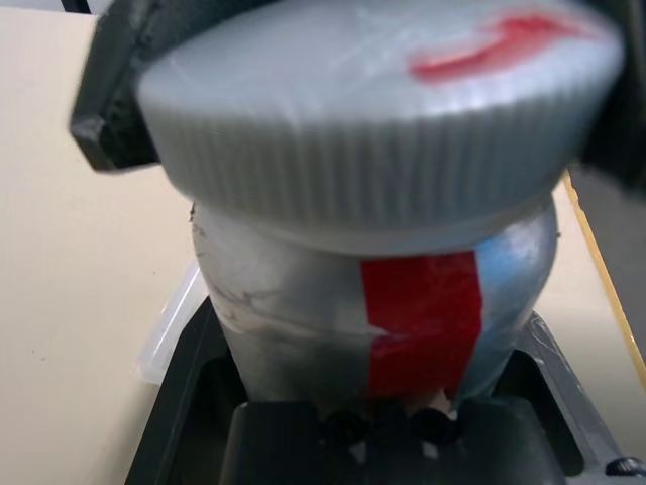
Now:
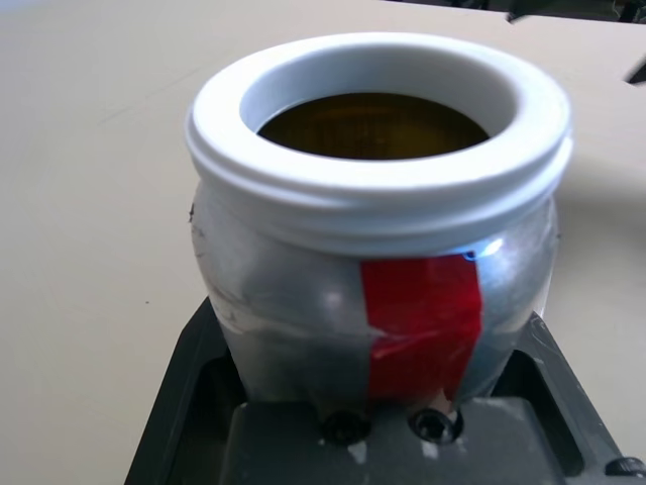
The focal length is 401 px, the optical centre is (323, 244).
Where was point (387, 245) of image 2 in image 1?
moved
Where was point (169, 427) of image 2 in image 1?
on the gripper
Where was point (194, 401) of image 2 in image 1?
on the gripper
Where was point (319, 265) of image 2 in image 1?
moved
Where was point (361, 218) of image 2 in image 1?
moved
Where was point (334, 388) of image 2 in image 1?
on the gripper
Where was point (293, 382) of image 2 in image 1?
on the gripper
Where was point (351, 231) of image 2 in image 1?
moved
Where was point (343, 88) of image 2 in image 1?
out of view
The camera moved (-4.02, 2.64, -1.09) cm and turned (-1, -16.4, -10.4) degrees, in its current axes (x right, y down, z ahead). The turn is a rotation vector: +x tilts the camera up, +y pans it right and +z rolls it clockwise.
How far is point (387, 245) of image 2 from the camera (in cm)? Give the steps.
Match in image 1: it moved, so can't triangulate
Depth ≈ 5.5 cm
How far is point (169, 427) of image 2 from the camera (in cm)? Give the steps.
Match in image 1: it moves with the camera, so can't triangulate
Depth ≈ 6.8 cm
